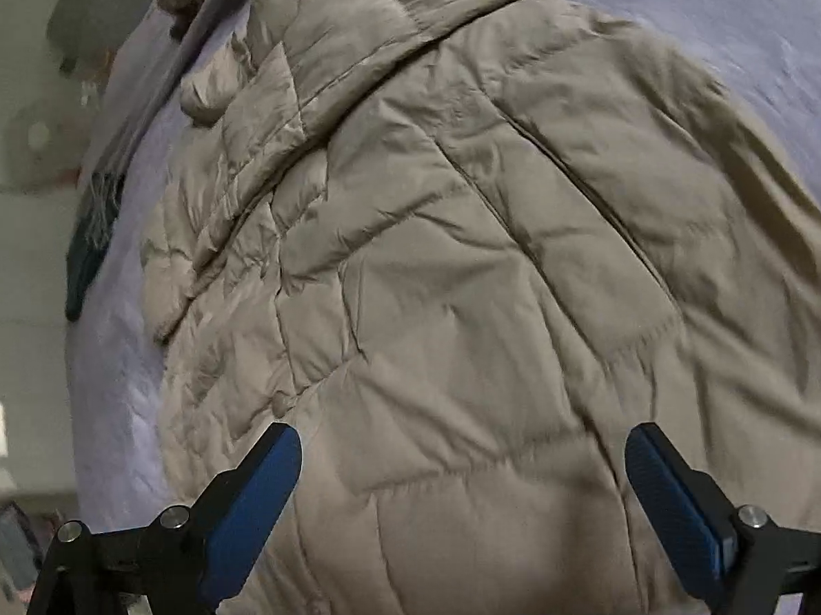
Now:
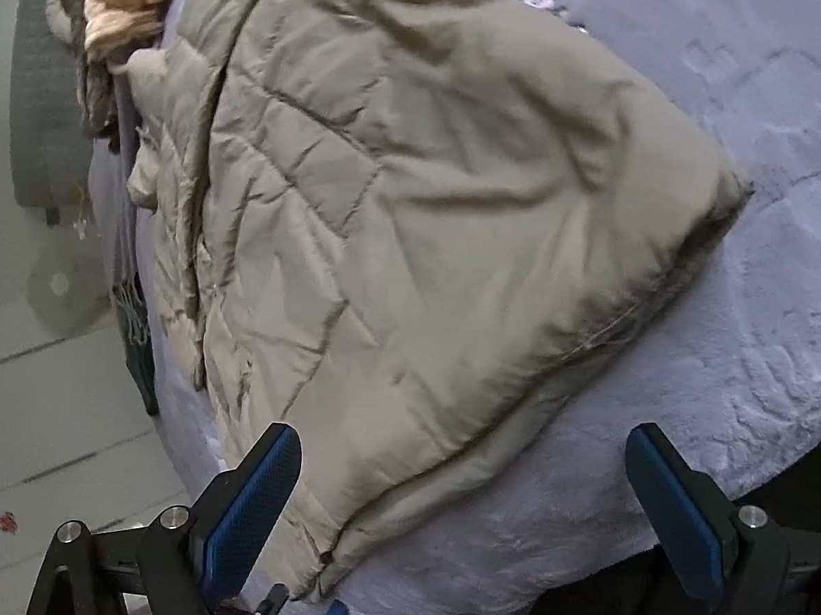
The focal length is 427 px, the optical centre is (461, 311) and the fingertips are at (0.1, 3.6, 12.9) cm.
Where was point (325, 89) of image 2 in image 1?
[631, 184]
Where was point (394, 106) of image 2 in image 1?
[733, 276]
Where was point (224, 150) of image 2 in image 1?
[389, 131]
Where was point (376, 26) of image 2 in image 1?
[719, 170]
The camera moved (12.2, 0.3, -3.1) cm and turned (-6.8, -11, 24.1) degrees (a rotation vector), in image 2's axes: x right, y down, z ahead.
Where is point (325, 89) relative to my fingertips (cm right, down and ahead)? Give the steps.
Same point in image 1: (631, 184)
Lens distortion: too large to triangulate
Estimated depth ≈ 16.5 cm
Right of the camera ≈ -6.1 cm
Down from the camera ≈ -10.0 cm
From the fingertips = (right, down, depth) - fingertips = (-6.1, -10.0, 16.5) - (0.1, 3.6, 12.9) = (-6.2, -13.6, 3.6) cm
Between the fingers? no
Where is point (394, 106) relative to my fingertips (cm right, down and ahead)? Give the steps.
Same point in image 1: (733, 276)
Lens distortion: too large to triangulate
Estimated depth ≈ 13.3 cm
Right of the camera ≈ -2.3 cm
Down from the camera ≈ -7.0 cm
From the fingertips = (right, down, depth) - fingertips = (-2.3, -7.0, 13.3) - (0.1, 3.6, 12.9) = (-2.4, -10.6, 0.4) cm
Between the fingers? no
